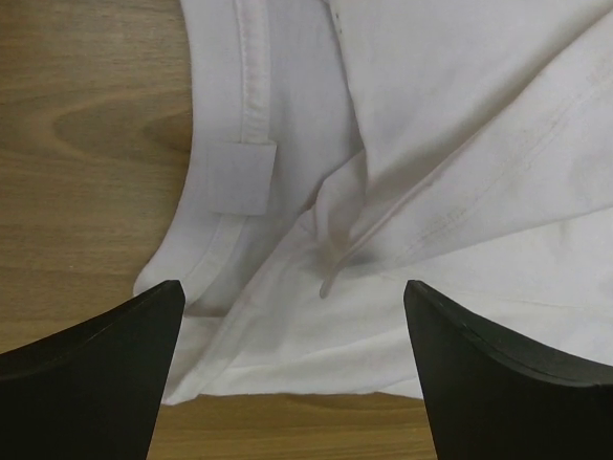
Q: Which is farther out, pixel (106, 288) or pixel (167, 71)?
A: pixel (106, 288)
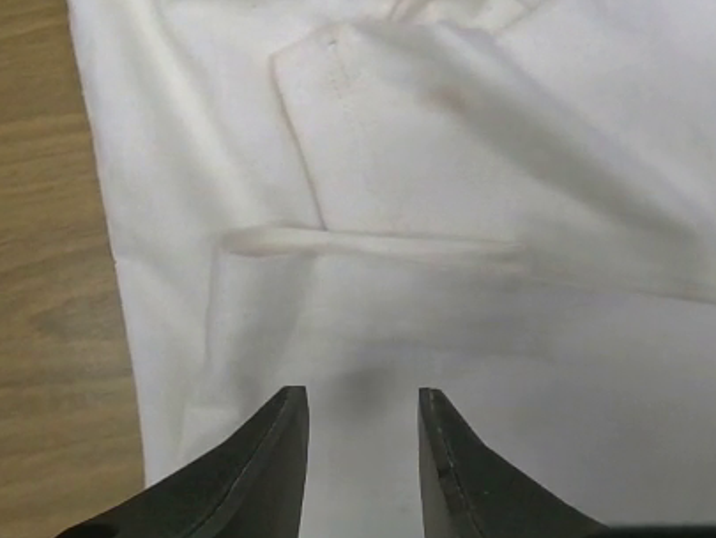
Q: Which is farther out, pixel (677, 53) or pixel (469, 515)?
A: pixel (677, 53)
